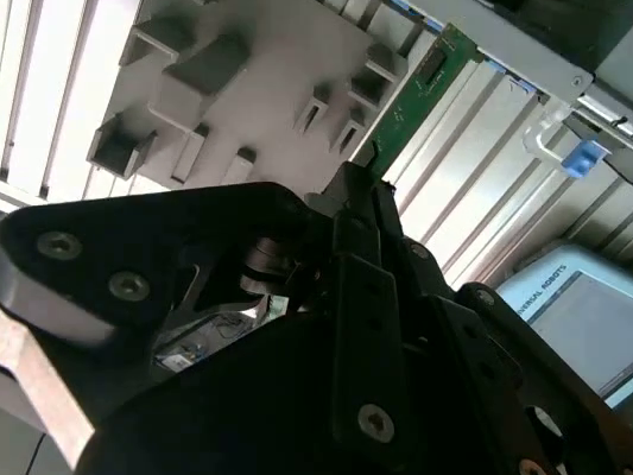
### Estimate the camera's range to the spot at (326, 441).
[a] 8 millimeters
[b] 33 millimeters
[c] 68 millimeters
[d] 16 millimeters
c

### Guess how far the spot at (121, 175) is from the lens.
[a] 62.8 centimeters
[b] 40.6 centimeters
b

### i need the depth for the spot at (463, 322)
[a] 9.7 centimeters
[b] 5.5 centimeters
a

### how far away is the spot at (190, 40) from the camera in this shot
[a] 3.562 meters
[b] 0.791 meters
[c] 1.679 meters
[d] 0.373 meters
d

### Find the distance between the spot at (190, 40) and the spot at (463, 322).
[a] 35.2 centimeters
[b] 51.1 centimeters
a

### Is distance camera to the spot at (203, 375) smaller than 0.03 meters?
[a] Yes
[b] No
b

